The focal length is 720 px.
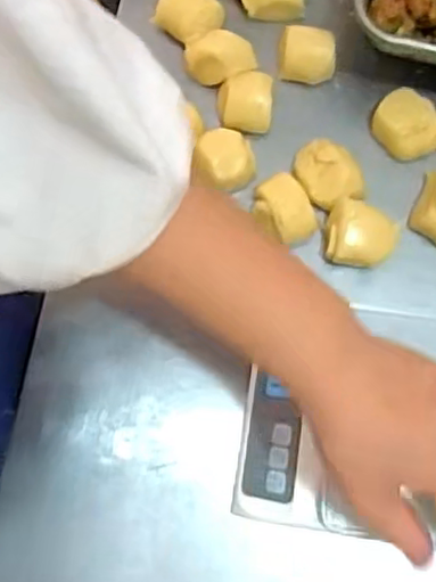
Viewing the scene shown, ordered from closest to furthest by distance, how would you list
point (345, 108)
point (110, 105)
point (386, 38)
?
1. point (110, 105)
2. point (386, 38)
3. point (345, 108)

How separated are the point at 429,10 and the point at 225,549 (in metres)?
0.391

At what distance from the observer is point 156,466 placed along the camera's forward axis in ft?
1.693

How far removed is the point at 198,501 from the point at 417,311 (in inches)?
7.79

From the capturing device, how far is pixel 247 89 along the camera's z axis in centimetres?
53.6

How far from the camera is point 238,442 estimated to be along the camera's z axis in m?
0.512

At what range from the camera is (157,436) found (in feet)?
1.706

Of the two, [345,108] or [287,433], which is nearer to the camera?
[287,433]

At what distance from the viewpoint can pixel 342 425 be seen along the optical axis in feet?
1.186

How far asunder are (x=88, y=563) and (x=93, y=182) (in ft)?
1.023

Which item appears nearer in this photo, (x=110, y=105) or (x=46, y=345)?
(x=110, y=105)

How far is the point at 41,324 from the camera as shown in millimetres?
537

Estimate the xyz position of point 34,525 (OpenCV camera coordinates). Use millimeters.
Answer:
(-122, 153, 510)

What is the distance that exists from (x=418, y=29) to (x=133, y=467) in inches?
14.58

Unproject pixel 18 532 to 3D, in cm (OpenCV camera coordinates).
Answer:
(-13.2, 15.7, 50.9)

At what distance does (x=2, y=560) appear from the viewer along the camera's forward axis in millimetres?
505

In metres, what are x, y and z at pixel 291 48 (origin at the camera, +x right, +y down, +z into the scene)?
(0.057, -0.188, 0.540)

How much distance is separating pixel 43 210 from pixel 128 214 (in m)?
0.036

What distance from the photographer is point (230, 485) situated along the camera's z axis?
0.510m

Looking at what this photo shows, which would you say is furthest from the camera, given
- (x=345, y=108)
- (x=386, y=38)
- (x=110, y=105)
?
(x=345, y=108)

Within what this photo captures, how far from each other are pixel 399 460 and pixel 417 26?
1.024 feet

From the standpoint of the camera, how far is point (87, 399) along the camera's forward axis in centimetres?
52.8

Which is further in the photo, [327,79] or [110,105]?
[327,79]
